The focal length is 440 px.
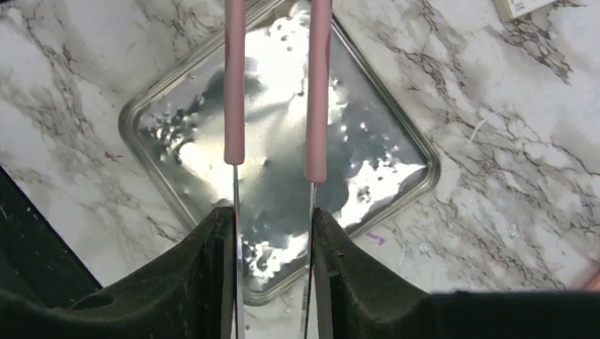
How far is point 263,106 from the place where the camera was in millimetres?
334

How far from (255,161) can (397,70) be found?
0.127m

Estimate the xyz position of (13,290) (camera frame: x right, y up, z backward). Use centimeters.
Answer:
(-23.3, -9.9, -35.0)

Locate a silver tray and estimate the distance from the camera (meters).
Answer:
(363, 148), 0.334 meters

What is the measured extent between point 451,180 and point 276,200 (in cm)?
13.3

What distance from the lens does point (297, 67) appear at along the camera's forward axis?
33.2 centimetres

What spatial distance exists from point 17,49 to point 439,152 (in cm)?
34.1

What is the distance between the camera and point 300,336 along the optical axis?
0.345 metres

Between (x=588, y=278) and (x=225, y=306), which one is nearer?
(x=225, y=306)

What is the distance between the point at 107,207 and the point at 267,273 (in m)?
0.137

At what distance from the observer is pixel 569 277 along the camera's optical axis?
1.099ft

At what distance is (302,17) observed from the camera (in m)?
0.330

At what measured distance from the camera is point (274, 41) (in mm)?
332

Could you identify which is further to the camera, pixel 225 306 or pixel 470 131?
pixel 470 131

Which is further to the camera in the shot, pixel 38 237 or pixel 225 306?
pixel 38 237

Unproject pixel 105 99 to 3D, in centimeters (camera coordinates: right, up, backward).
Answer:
(-15.3, 5.5, -34.1)

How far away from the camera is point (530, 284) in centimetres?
33.6

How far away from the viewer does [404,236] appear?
33.8cm
